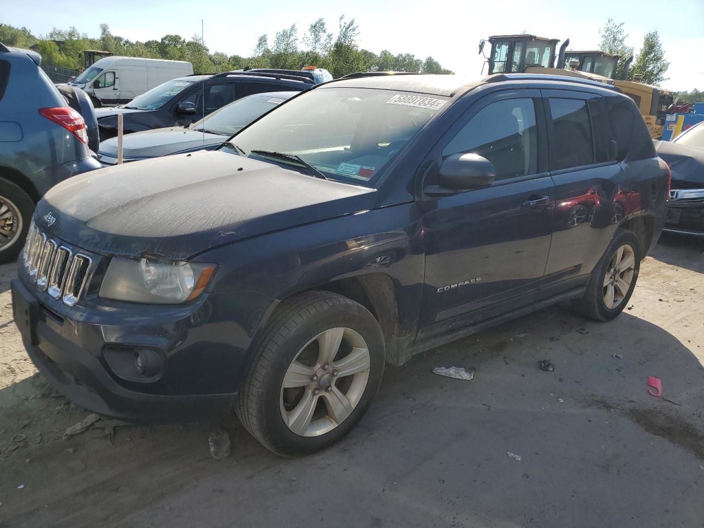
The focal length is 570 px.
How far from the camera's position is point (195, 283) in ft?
7.71

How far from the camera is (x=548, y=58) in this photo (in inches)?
659

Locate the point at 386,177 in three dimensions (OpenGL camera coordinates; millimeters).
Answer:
(183, 453, -2988)

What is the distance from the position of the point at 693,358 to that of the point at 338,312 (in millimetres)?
3194

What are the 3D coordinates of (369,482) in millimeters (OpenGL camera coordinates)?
(83, -1043, -2734)

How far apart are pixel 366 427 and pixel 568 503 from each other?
1.08 metres

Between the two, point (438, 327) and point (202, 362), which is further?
point (438, 327)

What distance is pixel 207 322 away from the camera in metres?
2.36

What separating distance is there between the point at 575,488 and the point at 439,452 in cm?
67

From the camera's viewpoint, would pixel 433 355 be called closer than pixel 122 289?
No

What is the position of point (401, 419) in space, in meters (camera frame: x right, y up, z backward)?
(0.28, -0.89, -3.27)

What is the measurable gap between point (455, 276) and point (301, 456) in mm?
1298

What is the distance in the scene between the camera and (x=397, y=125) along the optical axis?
3301mm

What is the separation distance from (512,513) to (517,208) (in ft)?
5.77

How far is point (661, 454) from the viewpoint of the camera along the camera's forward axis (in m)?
3.15

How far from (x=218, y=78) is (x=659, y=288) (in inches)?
279

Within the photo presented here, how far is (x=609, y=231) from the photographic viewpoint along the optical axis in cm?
438

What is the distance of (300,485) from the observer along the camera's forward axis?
8.81ft

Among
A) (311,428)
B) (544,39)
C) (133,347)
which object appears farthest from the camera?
(544,39)

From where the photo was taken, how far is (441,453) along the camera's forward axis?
9.83 feet

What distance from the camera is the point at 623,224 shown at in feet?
15.4

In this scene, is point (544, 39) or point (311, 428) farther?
point (544, 39)

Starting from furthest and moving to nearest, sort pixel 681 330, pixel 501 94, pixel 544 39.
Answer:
pixel 544 39, pixel 681 330, pixel 501 94
